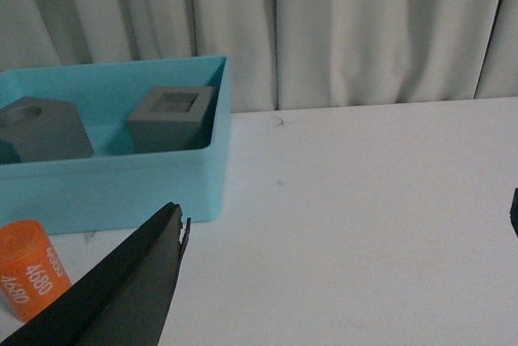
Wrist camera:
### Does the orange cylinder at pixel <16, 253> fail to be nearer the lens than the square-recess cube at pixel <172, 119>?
No.

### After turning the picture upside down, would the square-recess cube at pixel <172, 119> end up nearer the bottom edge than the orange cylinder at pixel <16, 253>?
Yes.

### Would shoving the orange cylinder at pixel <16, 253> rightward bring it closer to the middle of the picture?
Yes.

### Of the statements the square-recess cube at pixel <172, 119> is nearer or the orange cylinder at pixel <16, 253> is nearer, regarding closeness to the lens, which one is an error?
The square-recess cube is nearer.

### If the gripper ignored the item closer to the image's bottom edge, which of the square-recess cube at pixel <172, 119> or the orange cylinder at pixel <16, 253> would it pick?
The square-recess cube.

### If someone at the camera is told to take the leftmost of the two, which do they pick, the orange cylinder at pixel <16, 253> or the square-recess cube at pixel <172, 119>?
The orange cylinder.

